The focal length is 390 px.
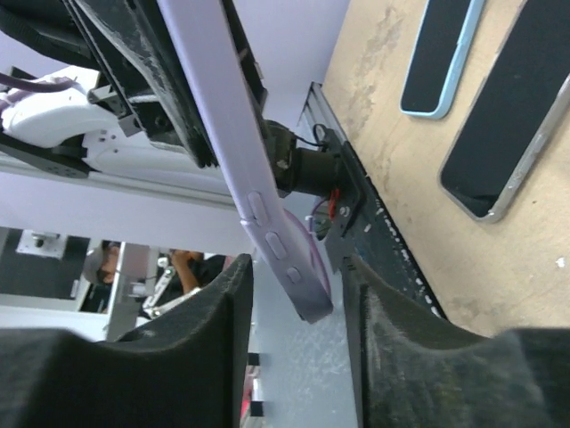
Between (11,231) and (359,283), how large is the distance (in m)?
1.377

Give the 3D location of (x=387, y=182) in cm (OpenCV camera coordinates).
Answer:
(11.4, -3.5, 42.3)

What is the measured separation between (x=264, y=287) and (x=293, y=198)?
28.6 centimetres

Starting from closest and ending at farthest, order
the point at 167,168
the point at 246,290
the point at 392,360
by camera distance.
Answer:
the point at 392,360, the point at 246,290, the point at 167,168

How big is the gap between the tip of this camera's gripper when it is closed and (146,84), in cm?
11.0

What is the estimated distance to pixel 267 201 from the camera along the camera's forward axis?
0.351 feet

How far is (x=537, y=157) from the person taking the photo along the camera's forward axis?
9.36 inches

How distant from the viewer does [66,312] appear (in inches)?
126.10

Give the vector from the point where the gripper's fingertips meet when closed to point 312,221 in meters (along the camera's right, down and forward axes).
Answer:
(0.038, -0.006, 0.457)

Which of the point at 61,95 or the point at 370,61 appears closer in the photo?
the point at 61,95

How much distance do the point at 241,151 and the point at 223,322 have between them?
42 mm

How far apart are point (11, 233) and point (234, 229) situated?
0.689 metres

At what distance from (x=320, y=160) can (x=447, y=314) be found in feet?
0.950

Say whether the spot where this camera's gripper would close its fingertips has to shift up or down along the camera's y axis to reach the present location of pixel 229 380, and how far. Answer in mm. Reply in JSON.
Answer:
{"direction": "down", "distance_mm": 21}

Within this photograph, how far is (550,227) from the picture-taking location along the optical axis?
221 millimetres

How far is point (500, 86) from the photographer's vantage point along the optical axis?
265mm

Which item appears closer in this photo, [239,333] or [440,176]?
[239,333]

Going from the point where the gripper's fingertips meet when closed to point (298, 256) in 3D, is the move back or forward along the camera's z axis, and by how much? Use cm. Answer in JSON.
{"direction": "back", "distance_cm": 3.1}

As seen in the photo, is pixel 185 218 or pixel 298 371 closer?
pixel 298 371

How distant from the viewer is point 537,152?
0.761 feet

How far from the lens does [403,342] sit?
6.3 centimetres

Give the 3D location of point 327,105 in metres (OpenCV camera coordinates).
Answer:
(0.073, -0.186, 0.666)

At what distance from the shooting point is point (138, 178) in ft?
2.719

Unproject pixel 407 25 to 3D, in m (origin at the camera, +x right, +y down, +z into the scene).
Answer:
(0.140, -0.215, 0.436)

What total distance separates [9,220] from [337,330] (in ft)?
3.378

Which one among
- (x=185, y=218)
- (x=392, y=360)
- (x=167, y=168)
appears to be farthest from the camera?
(x=185, y=218)

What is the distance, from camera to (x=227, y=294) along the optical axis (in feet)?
0.326
